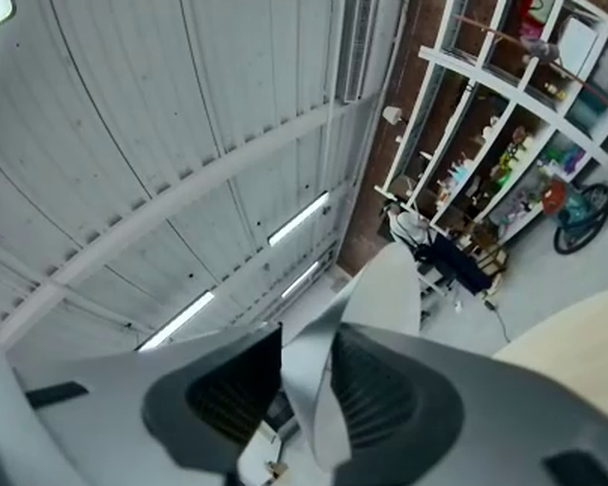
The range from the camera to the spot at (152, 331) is 2.84 m.
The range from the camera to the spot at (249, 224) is 3.00 m.
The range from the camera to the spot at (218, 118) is 1.64 m.
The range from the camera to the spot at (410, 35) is 1.84 m.
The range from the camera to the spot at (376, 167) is 3.67 m.
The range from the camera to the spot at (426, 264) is 2.41 m.
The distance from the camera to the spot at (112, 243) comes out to 1.47 m.
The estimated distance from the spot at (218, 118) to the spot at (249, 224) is 1.58 m.
